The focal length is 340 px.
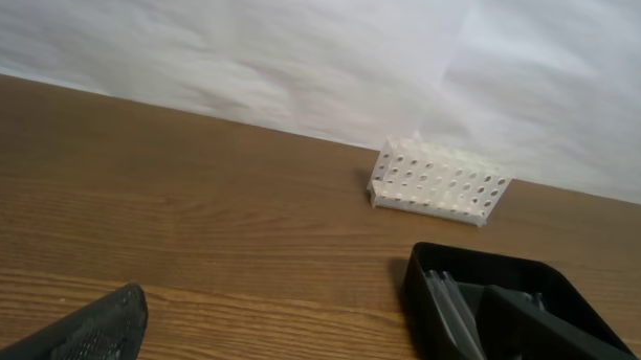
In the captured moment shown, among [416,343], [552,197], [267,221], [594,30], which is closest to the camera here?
[416,343]

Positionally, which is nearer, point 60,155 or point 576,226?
point 60,155

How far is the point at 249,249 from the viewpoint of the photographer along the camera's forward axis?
1.152 feet

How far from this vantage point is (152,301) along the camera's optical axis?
0.888 ft

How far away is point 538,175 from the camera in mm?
736

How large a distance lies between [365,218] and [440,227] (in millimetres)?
118

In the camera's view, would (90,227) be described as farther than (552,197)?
No

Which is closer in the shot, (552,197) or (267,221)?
(267,221)

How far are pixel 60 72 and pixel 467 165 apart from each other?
2.177ft

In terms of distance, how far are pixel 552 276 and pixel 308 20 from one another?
483 millimetres

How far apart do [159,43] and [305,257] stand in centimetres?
42.6

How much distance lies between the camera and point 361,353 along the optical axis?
28.4 cm

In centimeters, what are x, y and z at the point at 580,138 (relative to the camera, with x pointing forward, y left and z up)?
(69.4, -52.5, 8.3)

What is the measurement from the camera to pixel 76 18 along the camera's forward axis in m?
0.507

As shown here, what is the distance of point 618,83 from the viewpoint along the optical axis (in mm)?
637

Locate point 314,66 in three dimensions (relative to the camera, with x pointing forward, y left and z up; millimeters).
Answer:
(578, 10, 193)

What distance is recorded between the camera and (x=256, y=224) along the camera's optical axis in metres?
0.387

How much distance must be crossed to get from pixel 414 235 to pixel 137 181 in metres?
0.354

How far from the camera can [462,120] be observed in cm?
65.4

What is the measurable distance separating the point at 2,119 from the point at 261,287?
42.1 centimetres

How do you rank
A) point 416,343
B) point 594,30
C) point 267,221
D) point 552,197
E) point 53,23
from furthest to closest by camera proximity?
point 552,197
point 594,30
point 53,23
point 267,221
point 416,343

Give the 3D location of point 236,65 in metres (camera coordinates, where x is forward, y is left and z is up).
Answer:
(0.566, 0.142, 0.193)

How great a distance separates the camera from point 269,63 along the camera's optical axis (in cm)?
56.8
